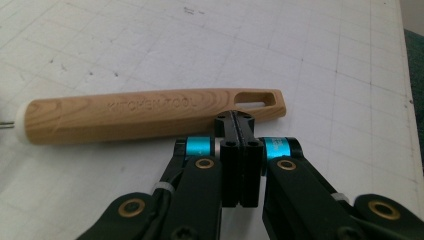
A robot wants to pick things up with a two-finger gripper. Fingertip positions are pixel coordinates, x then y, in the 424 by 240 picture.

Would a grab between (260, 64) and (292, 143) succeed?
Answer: No

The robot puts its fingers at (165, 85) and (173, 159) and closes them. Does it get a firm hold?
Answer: Yes

